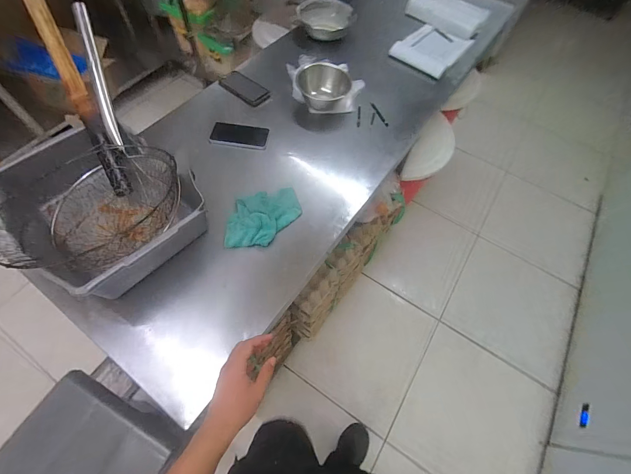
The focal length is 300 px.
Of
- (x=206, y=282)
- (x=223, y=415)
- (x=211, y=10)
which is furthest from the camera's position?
(x=211, y=10)

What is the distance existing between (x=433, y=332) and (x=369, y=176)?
991mm

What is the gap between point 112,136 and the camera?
724 mm

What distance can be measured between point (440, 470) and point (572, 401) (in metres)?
0.606

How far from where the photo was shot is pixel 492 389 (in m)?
1.377

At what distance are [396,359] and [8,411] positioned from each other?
183.9 centimetres

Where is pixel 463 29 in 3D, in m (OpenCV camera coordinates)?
(0.626, -0.879, 1.276)

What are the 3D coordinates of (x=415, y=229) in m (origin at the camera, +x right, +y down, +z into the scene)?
(0.556, -0.040, 1.681)

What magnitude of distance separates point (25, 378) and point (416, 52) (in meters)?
2.309

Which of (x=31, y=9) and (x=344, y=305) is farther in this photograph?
(x=344, y=305)

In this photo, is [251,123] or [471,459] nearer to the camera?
[251,123]

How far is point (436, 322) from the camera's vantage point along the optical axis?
4.936 ft

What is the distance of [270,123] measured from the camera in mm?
925

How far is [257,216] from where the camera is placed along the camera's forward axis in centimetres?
74.2

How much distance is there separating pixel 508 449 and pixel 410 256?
3.026 feet

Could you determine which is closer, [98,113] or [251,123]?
[98,113]

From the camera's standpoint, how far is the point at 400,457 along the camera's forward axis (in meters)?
1.225

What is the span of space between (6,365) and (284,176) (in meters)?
1.727

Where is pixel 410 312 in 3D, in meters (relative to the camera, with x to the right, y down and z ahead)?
(0.479, 0.384, 1.526)

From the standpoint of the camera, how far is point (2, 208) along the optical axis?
1.994 ft

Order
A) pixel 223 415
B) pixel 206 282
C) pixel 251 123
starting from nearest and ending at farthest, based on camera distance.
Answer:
pixel 223 415 < pixel 206 282 < pixel 251 123

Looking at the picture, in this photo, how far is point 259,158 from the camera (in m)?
0.864

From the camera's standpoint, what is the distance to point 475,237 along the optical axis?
5.667 feet
